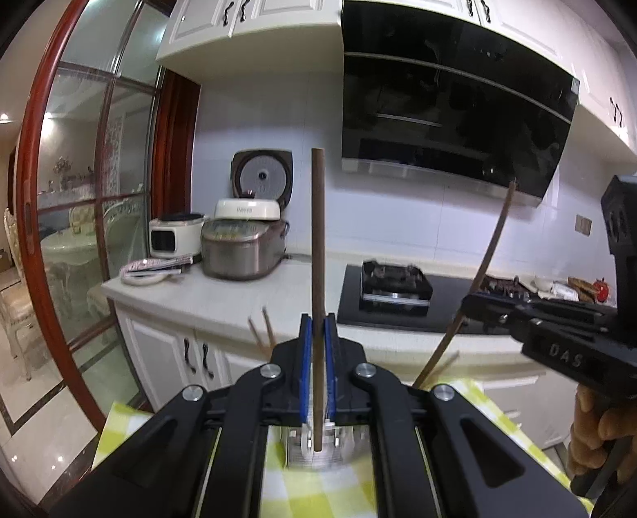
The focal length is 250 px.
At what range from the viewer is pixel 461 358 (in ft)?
1.542

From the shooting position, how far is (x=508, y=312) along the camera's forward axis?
12.4cm

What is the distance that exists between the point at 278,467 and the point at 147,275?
25.72 inches

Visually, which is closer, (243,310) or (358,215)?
(243,310)

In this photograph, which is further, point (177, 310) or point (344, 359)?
point (177, 310)

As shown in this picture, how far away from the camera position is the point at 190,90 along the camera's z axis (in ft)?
2.998

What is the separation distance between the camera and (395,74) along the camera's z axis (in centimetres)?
59.6

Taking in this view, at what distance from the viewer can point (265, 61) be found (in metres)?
0.761

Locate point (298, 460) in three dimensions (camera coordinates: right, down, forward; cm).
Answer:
(-2.9, 29.5, 28.2)

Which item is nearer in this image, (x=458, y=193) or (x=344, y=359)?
(x=344, y=359)

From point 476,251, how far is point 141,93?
1.668 metres

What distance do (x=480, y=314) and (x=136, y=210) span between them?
1.237m

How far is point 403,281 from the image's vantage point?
70.9cm

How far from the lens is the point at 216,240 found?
0.711 m

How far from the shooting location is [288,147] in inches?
38.53

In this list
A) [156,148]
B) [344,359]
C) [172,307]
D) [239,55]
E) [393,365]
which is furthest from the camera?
[156,148]

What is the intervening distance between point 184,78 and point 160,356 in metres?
1.224

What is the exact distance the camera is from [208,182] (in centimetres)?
107.4

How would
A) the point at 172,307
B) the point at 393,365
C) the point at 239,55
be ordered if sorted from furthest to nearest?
the point at 239,55 > the point at 172,307 > the point at 393,365

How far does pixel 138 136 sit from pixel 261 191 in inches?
25.65

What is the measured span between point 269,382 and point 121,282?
858 millimetres

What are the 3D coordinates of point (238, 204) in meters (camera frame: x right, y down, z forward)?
(-0.239, -0.163, 0.720)

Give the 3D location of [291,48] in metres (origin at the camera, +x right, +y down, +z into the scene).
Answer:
(-0.093, -0.744, 0.656)
